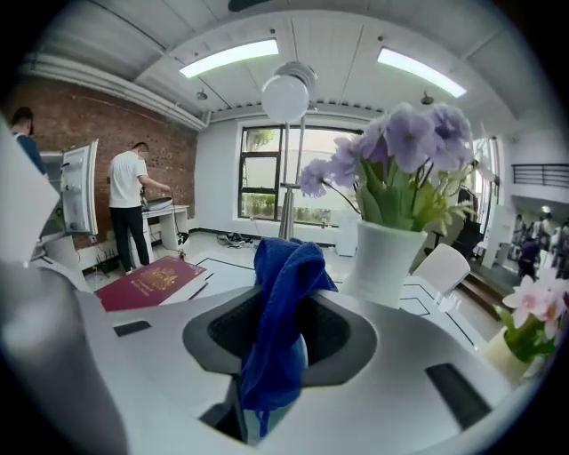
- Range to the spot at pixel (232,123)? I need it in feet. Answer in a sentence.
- Looking through the camera, the spot at pixel (232,123) is about 8.1 ft away.
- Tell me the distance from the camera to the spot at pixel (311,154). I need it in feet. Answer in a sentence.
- The scene depth at the spot at pixel (311,154) is 8.8 ft.
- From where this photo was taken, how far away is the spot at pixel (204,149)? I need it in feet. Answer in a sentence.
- Measured from the camera, the spot at pixel (204,149) is 8.8 ft away.
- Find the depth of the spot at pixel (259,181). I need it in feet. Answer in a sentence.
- The spot at pixel (259,181) has a depth from the camera of 9.7 ft.
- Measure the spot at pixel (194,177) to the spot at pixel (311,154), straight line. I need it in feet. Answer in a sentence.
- Between the spot at pixel (194,177) and the spot at pixel (311,154), the distance is 9.3 ft.
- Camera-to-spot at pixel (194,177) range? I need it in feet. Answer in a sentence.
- Looking through the camera, the spot at pixel (194,177) is about 9.4 ft away.
